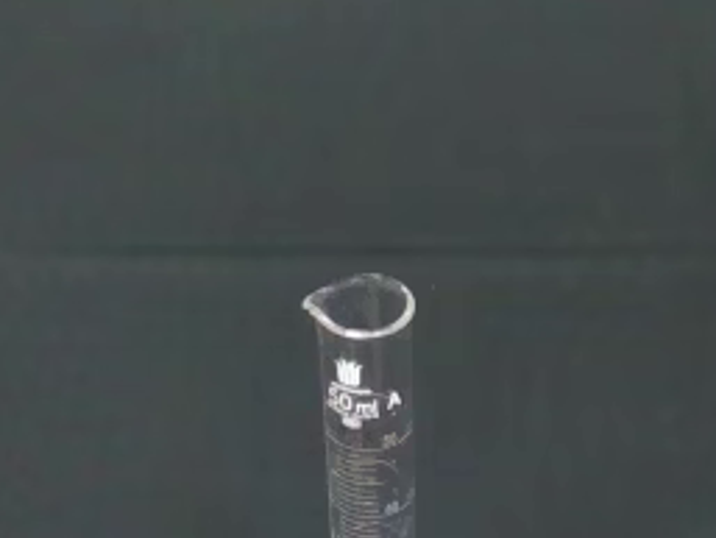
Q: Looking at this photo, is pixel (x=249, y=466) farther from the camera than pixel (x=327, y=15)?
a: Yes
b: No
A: b: No
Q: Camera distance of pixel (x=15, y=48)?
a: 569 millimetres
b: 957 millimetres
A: b: 957 millimetres
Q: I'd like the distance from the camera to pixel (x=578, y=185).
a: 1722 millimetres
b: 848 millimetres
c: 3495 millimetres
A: b: 848 millimetres
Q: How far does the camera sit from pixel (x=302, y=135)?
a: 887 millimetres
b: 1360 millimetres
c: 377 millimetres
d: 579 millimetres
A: a: 887 millimetres
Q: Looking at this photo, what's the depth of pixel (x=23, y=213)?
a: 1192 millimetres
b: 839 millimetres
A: b: 839 millimetres
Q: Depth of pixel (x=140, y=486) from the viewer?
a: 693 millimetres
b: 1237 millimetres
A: a: 693 millimetres
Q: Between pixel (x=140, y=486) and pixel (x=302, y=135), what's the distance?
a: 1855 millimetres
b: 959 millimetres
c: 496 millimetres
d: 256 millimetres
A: d: 256 millimetres
